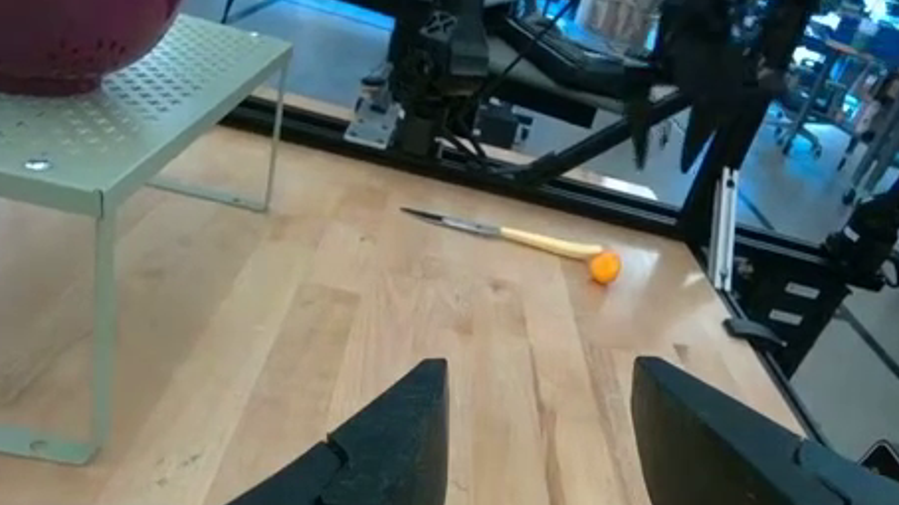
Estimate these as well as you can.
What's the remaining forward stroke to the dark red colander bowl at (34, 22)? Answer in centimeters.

18.7 centimeters.

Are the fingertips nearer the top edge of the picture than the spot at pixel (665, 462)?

Yes.

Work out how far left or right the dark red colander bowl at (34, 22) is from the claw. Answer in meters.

Left 0.197 meters.

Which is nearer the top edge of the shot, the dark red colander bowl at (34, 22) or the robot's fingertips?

The dark red colander bowl at (34, 22).

